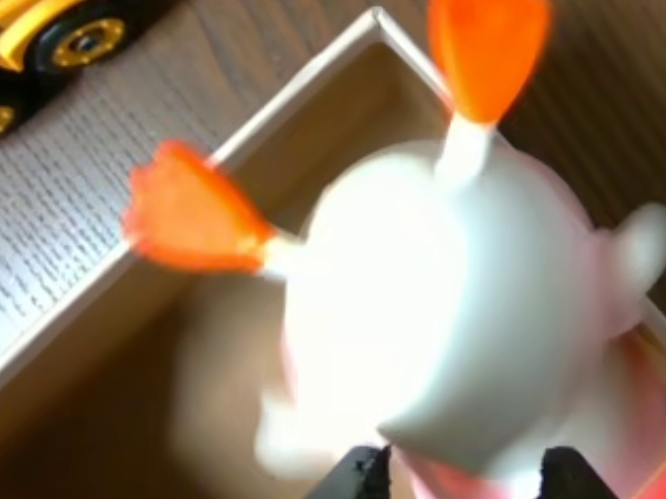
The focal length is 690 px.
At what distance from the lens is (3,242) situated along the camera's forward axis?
0.802 feet

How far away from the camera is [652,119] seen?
209 mm

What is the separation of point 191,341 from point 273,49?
0.098 meters

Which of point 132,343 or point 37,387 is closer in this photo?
point 37,387

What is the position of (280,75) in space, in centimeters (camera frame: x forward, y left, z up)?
(22.6, 1.6, 5.6)

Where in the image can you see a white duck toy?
(449, 294)

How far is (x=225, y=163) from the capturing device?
0.125 m

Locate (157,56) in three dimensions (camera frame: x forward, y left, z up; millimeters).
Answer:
(231, 54, 61)

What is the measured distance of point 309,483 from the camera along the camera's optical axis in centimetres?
23.8

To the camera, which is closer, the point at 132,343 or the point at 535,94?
the point at 535,94

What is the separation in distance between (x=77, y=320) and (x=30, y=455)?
0.395 feet

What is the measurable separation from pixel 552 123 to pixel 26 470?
0.205 m

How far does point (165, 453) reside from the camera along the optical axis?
9.46 inches

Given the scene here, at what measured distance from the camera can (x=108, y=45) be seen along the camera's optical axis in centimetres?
22.4

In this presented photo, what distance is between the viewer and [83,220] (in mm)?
240

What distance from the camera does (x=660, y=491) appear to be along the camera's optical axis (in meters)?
0.169

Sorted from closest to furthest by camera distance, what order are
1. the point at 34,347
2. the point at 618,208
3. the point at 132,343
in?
the point at 34,347, the point at 618,208, the point at 132,343
